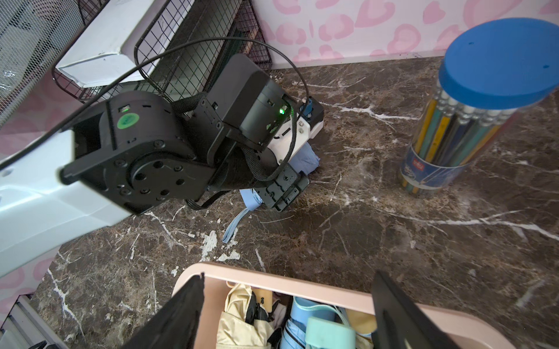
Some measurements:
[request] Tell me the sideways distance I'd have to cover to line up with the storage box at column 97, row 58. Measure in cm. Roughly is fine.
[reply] 25 to the left
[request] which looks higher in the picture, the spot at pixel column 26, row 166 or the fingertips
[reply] the spot at pixel column 26, row 166
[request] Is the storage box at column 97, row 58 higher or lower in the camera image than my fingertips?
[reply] higher
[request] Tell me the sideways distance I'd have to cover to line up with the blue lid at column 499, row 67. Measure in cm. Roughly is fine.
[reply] 15 to the right
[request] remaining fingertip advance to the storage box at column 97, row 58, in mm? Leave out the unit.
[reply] 243
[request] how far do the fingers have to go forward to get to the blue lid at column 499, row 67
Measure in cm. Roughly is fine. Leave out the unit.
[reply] 9
